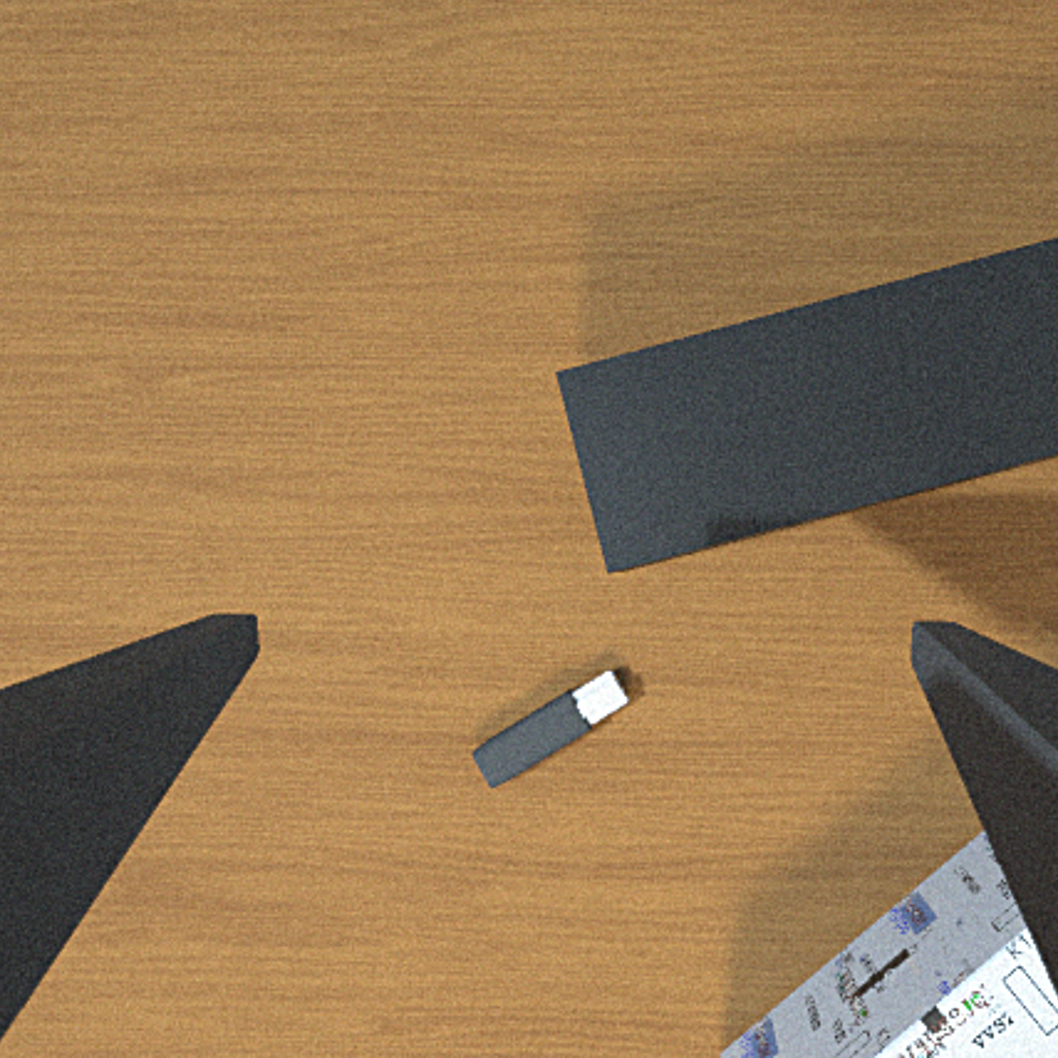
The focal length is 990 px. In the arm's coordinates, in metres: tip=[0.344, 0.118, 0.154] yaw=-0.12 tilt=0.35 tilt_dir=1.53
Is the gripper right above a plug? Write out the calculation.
Plug: pixel (548, 729)
Going straight down, the gripper lands at: (631, 601)
Error right in the picture: about -0.027 m
Error up in the picture: about -0.043 m
Picture right, in the arm's axes = (cos(yaw), sin(yaw)) = (cos(-0.12), sin(-0.12)) = (0.993, -0.120)
Picture up, in the arm's axes = (-sin(yaw), cos(yaw)) = (0.120, 0.993)
Move = error right * picture right + error up * picture up = -0.027 * (0.993, -0.120) + (-0.043) * (0.120, 0.993) = (-0.032, -0.039) m
Target = tip + move = (0.344, 0.118) + (-0.032, -0.039) = (0.312, 0.079) m
Length of the move = sqrt((-0.032)^2 + (-0.039)^2) = 0.050 m
Lined up (within 0.02 m)? 0.050 >= 0.02, so no
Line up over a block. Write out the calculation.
Block: pixel (885, 392)
Going straight down, the gripper lands at: (631, 601)
Error right in the picture: about 0.072 m
Error up in the picture: about 0.060 m
Picture right, in the arm's axes = (cos(yaw), sin(yaw)) = (cos(-0.12), sin(-0.12)) = (0.993, -0.120)
Picture up, in the arm's axes = (-sin(yaw), cos(yaw)) = (0.120, 0.993)
Move = error right * picture right + error up * picture up = 0.072 * (0.993, -0.120) + 0.060 * (0.120, 0.993) = (0.079, 0.051) m
Target = tip + move = (0.344, 0.118) + (0.079, 0.051) = (0.423, 0.169) m
Length of the move = sqrt(0.079^2 + 0.051^2) = 0.094 m
Lined up already (within 0.02 m)? 0.094 >= 0.02, so no
